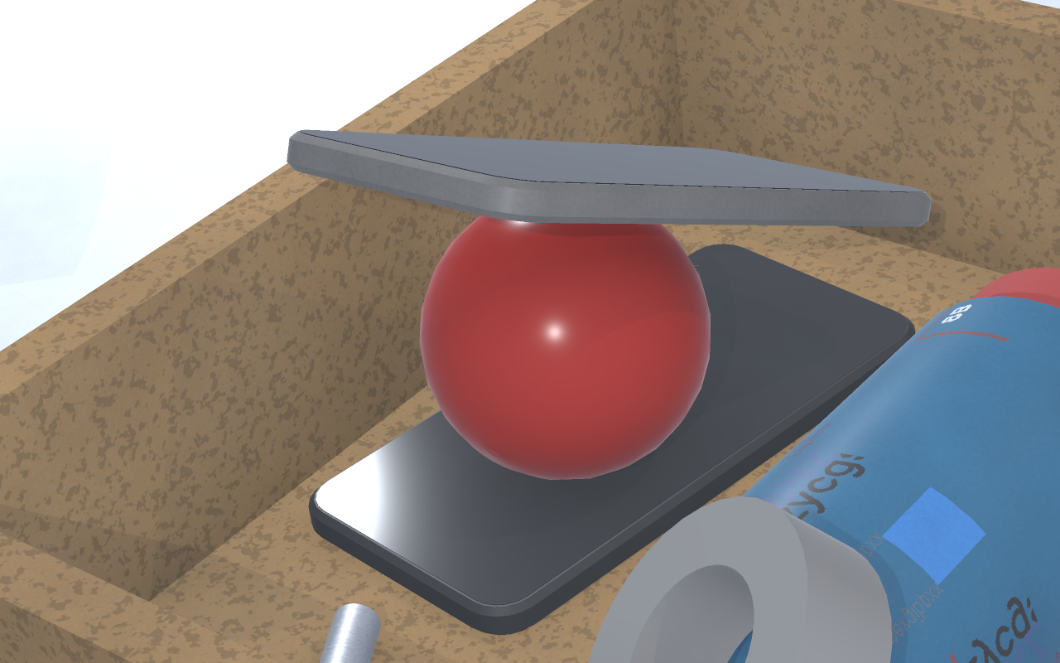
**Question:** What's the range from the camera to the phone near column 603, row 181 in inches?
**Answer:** 20.2

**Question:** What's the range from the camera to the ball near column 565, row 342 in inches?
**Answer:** 21.5

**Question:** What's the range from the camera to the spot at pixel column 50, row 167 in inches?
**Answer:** 30.2

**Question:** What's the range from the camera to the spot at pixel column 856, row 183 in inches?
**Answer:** 23.3

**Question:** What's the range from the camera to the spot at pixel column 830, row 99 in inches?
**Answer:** 26.2

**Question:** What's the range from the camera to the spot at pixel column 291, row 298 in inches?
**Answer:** 23.2

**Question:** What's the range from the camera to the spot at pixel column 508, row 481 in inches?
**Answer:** 23.2

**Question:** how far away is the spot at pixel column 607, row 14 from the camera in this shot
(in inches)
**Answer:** 26.0

